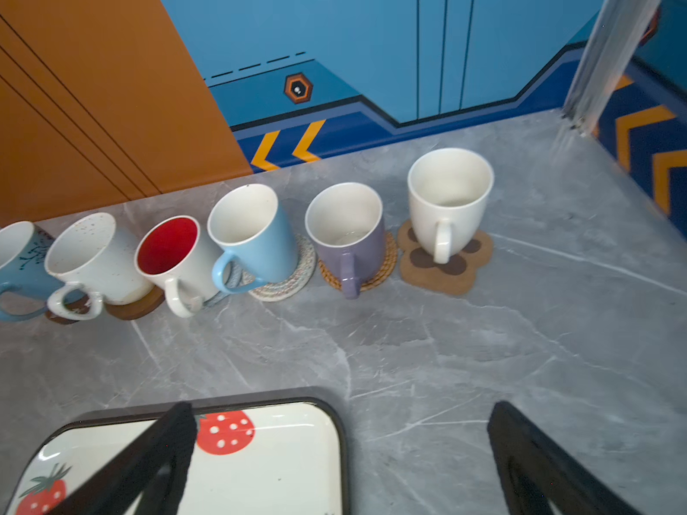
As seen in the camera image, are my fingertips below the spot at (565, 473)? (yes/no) No
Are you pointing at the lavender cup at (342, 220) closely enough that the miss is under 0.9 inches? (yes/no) No
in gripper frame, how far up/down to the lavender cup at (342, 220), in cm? Down by 4.7 centimeters
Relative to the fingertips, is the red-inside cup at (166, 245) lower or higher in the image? Higher
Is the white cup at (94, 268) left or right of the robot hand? Left
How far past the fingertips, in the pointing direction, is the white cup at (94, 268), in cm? About 24.2 centimeters
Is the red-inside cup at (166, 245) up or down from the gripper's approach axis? Down
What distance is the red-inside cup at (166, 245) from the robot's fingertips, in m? About 0.378 meters
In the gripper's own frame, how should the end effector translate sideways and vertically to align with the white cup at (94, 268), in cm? Left by 29.5 centimeters and down by 8.6 centimeters
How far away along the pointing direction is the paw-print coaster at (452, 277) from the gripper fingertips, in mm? About 233 millimeters
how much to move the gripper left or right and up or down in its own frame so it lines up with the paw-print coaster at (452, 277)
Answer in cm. Right by 13.0 centimeters and down by 9.5 centimeters
